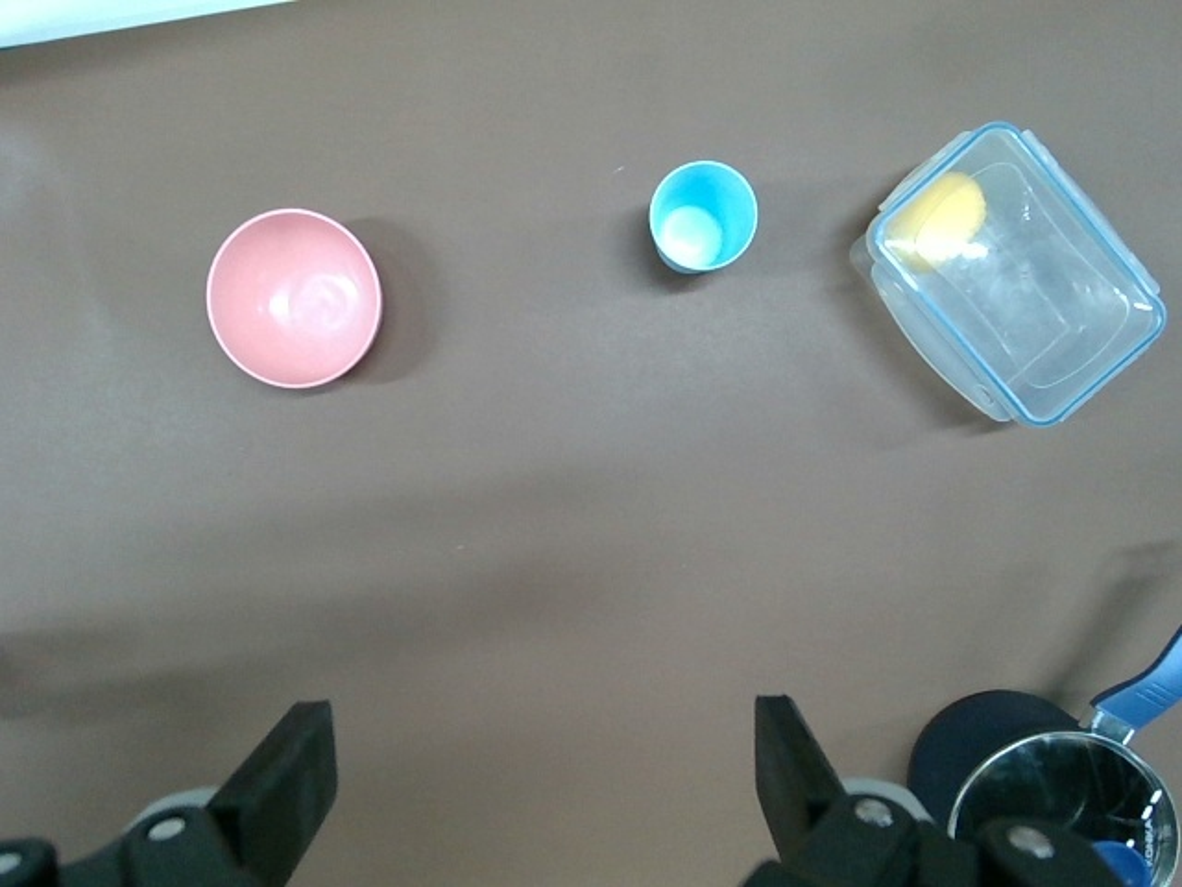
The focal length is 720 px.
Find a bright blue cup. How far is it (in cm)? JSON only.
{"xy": [704, 211], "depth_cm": 57.0}
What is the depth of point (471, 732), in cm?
61.8
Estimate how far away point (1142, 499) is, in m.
0.597
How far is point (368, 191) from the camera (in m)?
0.581
